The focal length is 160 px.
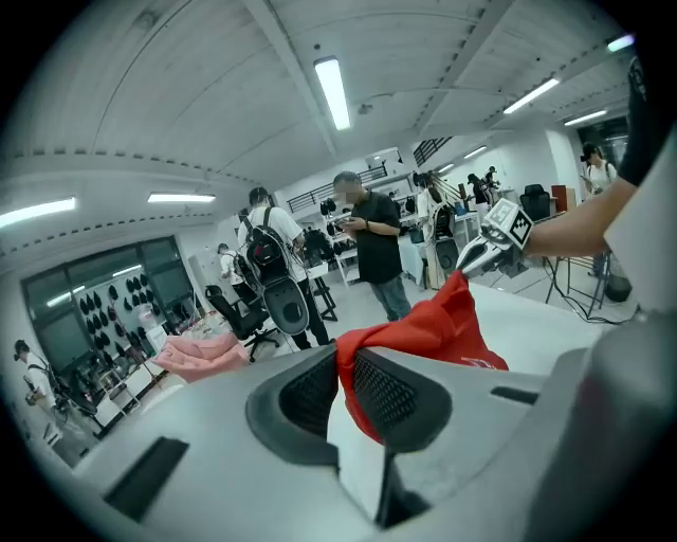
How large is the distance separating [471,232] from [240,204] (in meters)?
6.038

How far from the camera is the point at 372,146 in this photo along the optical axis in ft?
9.921

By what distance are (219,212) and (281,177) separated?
2.056 metres

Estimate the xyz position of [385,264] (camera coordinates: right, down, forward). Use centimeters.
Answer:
(33.5, -2.4, 118.8)

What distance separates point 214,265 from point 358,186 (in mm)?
3928

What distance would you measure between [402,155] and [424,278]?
2.789 metres

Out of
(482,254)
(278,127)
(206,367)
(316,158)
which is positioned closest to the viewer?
(482,254)

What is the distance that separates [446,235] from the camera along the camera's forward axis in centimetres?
169.1

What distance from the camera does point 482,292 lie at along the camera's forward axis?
0.554 metres

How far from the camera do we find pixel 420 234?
7.153 feet

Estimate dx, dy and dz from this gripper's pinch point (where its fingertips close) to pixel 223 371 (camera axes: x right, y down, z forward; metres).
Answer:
(-0.950, 0.778, 0.863)

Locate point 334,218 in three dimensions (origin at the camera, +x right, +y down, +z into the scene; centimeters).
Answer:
(-12.9, -94.0, 299.9)

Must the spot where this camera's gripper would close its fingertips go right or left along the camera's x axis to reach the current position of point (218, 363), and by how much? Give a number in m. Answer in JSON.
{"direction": "left", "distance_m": 0.979}

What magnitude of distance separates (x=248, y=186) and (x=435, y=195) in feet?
11.615

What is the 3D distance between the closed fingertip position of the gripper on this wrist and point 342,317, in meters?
2.274

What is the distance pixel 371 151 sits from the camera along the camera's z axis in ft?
10.126

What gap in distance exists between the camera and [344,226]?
1.185 metres

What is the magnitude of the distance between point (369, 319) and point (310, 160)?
132.57 inches

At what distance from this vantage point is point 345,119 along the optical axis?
5.180 feet

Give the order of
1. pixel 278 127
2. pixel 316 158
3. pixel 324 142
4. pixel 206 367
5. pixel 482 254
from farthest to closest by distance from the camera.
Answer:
pixel 316 158, pixel 324 142, pixel 278 127, pixel 206 367, pixel 482 254

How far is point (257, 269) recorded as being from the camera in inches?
46.43

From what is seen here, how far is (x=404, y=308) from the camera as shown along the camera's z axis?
4.355ft

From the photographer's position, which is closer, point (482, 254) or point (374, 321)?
point (482, 254)

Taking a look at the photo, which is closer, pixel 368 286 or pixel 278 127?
pixel 278 127

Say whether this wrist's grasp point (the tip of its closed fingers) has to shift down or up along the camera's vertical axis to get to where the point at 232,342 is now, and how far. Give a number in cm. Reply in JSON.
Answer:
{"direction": "down", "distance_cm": 75.9}

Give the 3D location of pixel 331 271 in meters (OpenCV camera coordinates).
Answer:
(-0.257, 0.110, 4.147)

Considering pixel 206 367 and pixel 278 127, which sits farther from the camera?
pixel 278 127
